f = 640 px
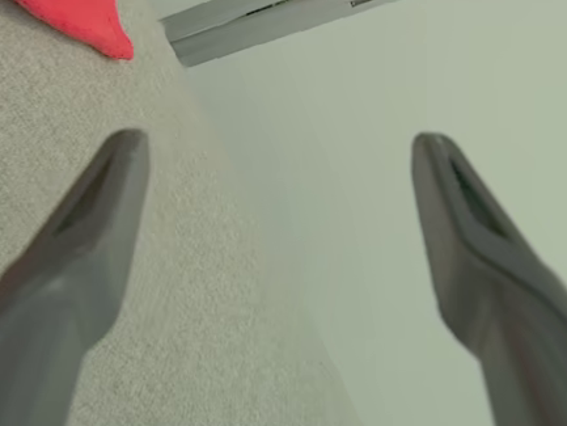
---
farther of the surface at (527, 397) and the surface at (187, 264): surface at (187, 264)
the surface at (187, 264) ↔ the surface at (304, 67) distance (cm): 47.6
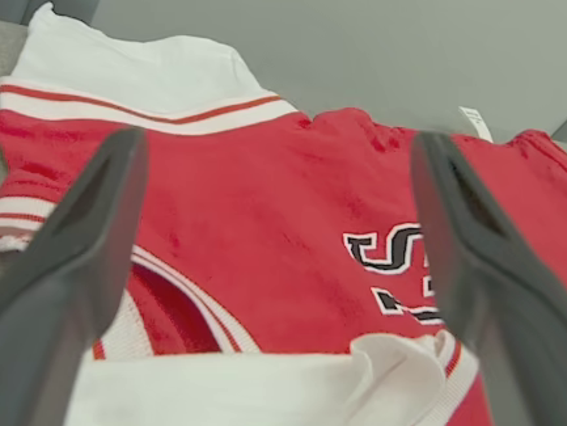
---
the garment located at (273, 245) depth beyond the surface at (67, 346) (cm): 18.3
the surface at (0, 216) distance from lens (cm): 19.9
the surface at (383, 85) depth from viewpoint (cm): 90.5
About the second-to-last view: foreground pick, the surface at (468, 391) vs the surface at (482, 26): surface at (482, 26)
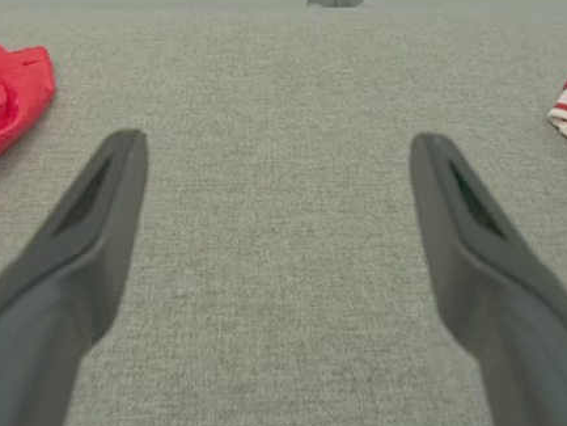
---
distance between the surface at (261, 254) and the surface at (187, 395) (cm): 6.5
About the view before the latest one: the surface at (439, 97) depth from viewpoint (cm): 97.2
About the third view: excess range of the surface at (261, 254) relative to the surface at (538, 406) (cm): 19.4
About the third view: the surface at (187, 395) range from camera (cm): 22.3
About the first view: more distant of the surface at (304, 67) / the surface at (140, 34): surface at (304, 67)
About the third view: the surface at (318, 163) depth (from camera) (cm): 30.9
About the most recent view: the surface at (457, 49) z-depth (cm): 41.1
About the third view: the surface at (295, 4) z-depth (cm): 79.7
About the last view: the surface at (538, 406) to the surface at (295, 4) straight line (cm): 78.1
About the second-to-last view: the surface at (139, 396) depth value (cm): 18.5
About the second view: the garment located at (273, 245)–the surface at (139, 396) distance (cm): 9.1
